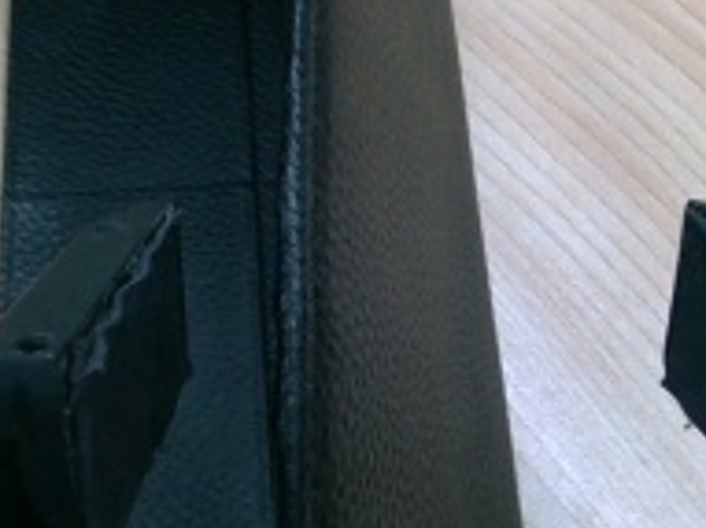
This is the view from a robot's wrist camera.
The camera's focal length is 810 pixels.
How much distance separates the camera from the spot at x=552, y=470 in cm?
Approx. 17.1 cm.
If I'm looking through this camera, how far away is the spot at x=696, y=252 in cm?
Approx. 9.3 cm.
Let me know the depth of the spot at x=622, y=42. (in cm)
Approx. 19.6 cm.
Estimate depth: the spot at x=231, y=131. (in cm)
Approx. 17.7 cm.
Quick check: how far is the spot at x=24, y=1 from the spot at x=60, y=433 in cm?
Approx. 15.2 cm.
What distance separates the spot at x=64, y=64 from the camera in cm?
Approx. 18.3 cm.
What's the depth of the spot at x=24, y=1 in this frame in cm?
Approx. 18.8 cm.
